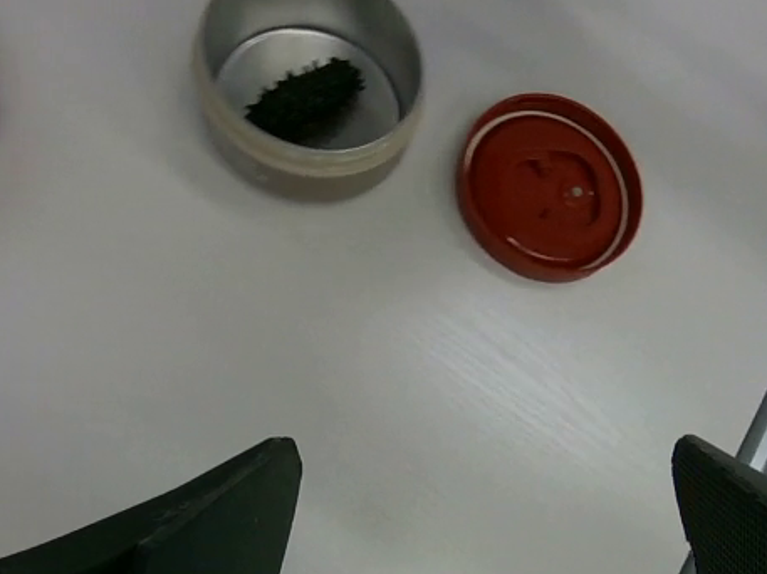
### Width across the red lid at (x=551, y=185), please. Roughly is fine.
Roughly 12 cm.

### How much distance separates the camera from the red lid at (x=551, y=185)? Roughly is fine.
Depth: 40 cm.

